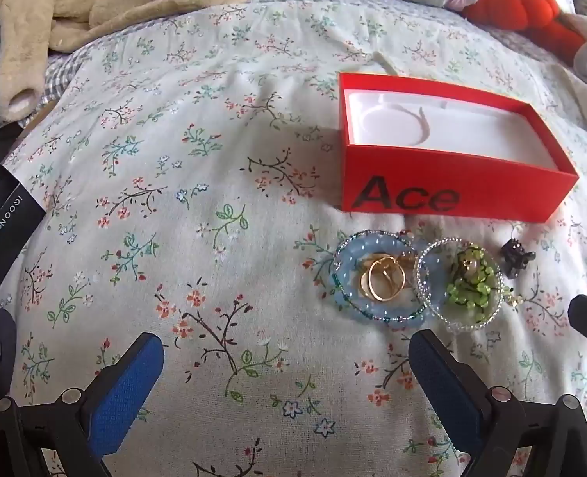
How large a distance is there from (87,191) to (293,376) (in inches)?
8.88

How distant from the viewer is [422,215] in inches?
7.35

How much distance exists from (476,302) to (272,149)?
7.13 inches

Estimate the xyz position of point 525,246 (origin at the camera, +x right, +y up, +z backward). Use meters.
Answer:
(0.173, -0.005, -0.163)

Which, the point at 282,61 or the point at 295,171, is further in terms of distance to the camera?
the point at 282,61

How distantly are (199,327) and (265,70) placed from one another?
301 mm

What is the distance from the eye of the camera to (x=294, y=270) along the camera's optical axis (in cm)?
16.9

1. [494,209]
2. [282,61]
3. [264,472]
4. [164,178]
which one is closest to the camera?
[264,472]

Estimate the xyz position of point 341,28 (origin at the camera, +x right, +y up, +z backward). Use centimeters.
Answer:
(7.5, 32.5, -35.5)

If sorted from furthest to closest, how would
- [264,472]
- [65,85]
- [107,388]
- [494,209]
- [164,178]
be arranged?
[65,85] > [164,178] > [494,209] > [264,472] > [107,388]

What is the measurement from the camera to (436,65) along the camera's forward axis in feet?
1.143

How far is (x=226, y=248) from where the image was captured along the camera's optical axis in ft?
0.577

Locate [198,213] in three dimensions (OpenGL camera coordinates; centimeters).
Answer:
(-6.4, 1.7, -18.6)

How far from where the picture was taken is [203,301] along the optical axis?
158mm

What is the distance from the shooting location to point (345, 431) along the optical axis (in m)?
0.114

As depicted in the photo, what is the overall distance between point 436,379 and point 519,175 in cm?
14.1

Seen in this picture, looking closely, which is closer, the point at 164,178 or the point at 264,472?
the point at 264,472

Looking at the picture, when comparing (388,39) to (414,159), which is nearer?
(414,159)

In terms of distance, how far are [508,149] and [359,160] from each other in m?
0.132

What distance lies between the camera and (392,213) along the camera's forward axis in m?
0.190

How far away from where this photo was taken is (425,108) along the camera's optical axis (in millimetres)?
196

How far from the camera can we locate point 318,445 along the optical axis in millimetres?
110

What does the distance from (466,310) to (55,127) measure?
0.514 metres
